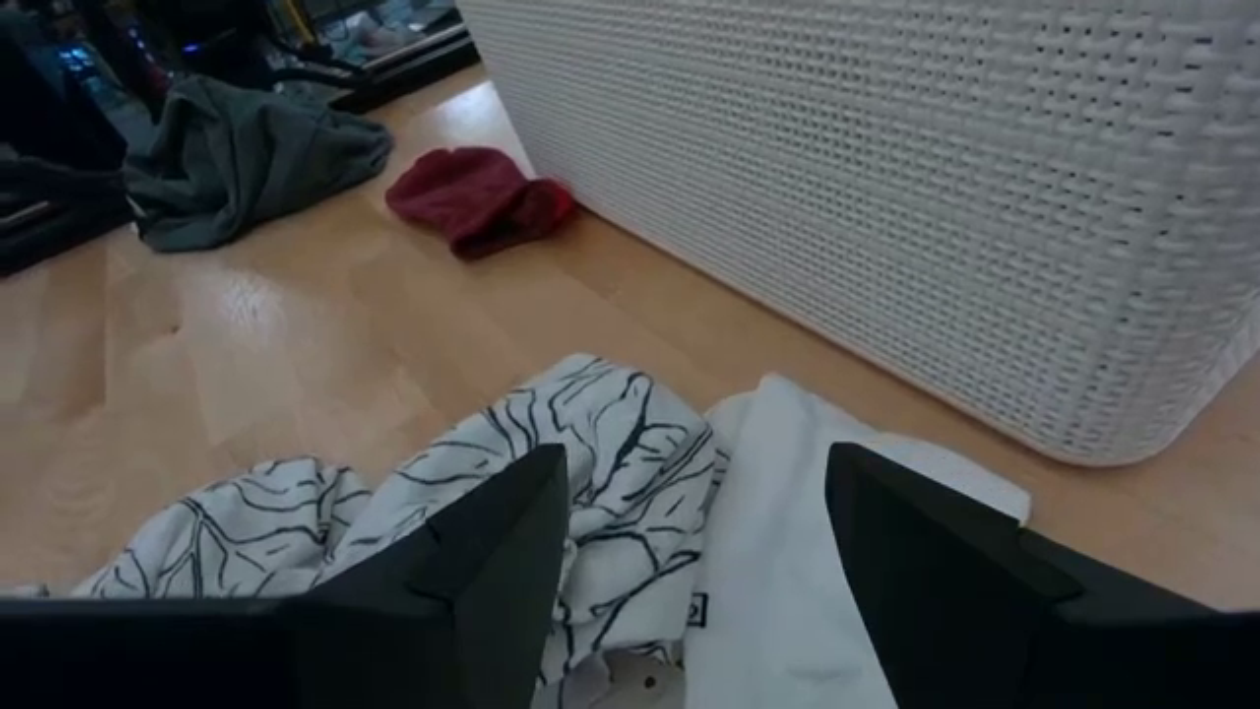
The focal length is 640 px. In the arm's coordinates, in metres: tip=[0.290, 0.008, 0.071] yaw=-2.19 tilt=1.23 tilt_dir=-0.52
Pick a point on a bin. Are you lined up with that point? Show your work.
Bin: at (926, 178)
Going straight down, the gripper lands at: (758, 646)
Gap right in the image ≈ 0.063 m
Gap up in the image ≈ 0.078 m
Image right, in the arm's axes = (cos(yaw), sin(yaw)) = (cos(-2.19), sin(-2.19)) = (-0.580, -0.814)
Image up, in the arm's axes = (-sin(yaw), cos(yaw)) = (0.814, -0.580)
Move = gap right × image right + gap up × image up = 0.063 × (-0.580, -0.814) + 0.078 × (0.814, -0.580) = (0.027, -0.097) m
Target = tip + move = (0.290, 0.008) + (0.027, -0.097) = (0.317, -0.089) m
Distance to move = √(0.027² + (-0.097)²) = 0.101 m
Lined up (within 0.02 m)? 0.101 ≥ 0.02, so no
